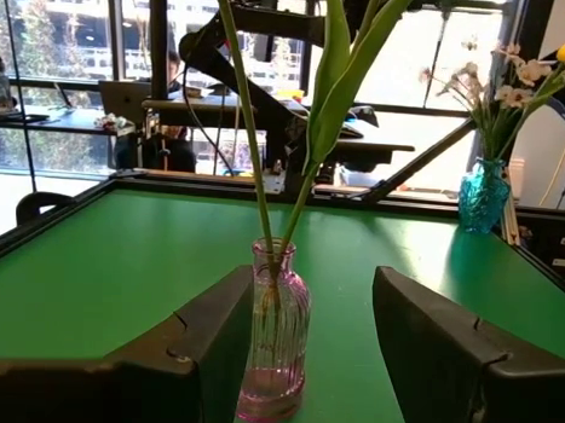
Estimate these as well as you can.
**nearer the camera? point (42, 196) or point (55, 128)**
Point (42, 196)

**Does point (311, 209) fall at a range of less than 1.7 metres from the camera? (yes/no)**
Yes

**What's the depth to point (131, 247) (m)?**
Around 0.535 metres

